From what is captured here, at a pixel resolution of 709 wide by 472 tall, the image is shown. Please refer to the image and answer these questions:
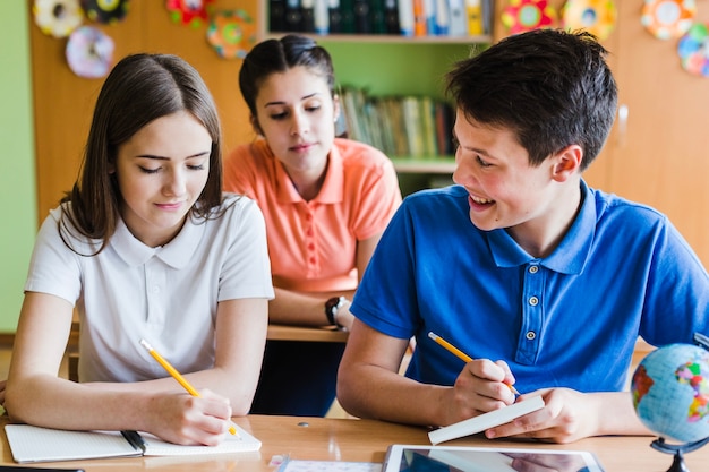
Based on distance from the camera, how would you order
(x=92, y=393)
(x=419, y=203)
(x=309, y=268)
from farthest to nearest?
(x=309, y=268) → (x=419, y=203) → (x=92, y=393)

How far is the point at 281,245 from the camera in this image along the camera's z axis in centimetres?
240

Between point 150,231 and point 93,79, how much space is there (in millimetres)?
2691

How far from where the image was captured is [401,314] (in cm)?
147

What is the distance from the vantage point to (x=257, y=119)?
2467mm

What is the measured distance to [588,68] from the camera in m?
1.35

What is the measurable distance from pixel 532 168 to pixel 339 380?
0.48m

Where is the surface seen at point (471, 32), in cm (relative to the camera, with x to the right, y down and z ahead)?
(55, -95, 405)

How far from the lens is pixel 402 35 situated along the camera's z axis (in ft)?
13.3

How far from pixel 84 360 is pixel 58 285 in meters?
0.23

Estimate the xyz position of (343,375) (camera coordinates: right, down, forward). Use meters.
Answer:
(-0.02, 0.24, 1.46)

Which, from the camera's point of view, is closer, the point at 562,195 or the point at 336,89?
the point at 562,195

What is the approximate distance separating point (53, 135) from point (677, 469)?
144 inches

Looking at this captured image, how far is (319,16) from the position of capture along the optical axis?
4043mm

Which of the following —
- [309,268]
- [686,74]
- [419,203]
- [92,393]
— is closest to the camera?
[92,393]

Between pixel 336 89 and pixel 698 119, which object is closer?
pixel 336 89

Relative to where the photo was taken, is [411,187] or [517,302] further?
[411,187]

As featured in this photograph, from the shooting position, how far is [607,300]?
4.69 feet

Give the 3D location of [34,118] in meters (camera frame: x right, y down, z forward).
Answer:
(-1.53, -0.56, 4.13)

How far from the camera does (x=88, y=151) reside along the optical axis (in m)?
1.57

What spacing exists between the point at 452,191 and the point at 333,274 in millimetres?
919

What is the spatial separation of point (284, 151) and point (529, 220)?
1044mm

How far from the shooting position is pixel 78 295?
1.57 meters
